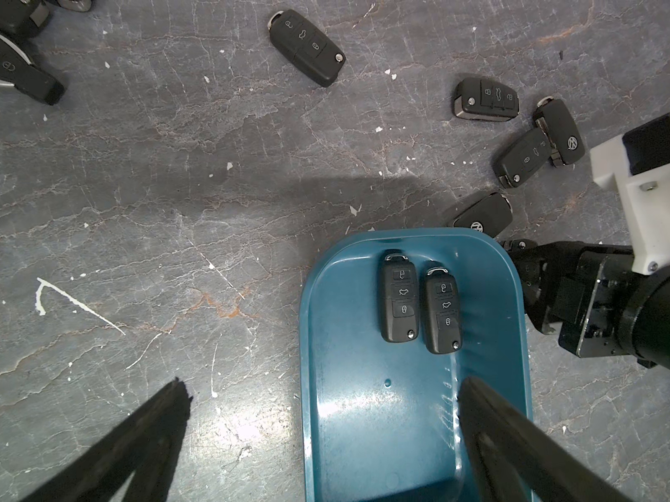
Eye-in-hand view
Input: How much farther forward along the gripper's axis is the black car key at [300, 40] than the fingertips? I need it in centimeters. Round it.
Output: 22
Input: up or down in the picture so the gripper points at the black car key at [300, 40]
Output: up
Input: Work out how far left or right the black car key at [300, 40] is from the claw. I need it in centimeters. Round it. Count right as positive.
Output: -2
